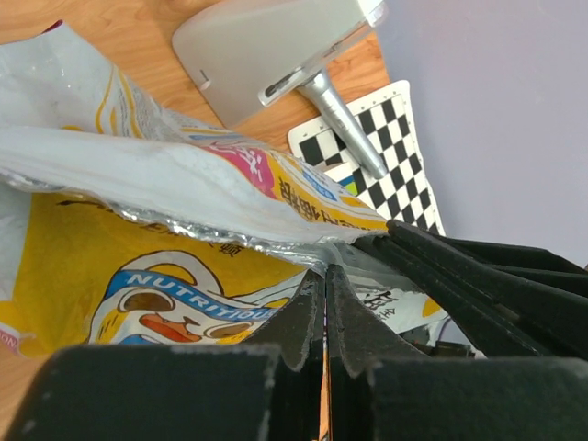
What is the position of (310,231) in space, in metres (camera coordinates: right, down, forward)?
(0.006, 0.004, 0.139)

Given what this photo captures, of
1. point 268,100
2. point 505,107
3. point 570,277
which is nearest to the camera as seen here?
point 570,277

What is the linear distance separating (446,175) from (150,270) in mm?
716

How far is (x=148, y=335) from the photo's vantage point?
20.1 cm

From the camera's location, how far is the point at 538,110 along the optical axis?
615mm

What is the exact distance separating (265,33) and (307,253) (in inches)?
10.82

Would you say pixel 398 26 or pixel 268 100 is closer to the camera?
pixel 268 100

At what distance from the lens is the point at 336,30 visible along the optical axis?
1.043ft

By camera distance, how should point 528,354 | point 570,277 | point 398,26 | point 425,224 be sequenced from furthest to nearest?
point 425,224
point 398,26
point 570,277
point 528,354

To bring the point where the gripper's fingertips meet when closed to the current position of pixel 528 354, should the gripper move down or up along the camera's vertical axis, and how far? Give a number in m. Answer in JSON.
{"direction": "down", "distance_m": 0.022}

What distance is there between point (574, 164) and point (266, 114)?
20.35 inches

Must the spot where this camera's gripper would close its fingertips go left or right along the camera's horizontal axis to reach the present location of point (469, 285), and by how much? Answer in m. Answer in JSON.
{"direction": "right", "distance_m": 0.047}

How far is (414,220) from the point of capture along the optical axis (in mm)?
724

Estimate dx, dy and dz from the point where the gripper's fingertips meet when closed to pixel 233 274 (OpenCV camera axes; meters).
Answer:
(-0.037, 0.003, 0.019)

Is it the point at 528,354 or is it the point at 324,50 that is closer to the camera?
the point at 528,354

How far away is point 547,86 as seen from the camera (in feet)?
1.942

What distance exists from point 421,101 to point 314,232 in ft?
2.217

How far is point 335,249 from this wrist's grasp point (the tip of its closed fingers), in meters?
0.012

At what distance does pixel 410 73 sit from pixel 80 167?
720 millimetres

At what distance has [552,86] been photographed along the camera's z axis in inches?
23.11

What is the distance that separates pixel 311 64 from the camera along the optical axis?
0.357 m

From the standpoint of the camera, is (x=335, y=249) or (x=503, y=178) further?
(x=503, y=178)

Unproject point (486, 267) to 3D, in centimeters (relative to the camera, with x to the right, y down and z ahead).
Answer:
(6.5, 1.6, 12.7)

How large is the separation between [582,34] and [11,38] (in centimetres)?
67.6

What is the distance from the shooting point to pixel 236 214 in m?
0.128

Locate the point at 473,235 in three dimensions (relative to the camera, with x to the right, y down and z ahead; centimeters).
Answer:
(37.4, 3.1, 79.6)

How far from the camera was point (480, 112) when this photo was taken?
675mm
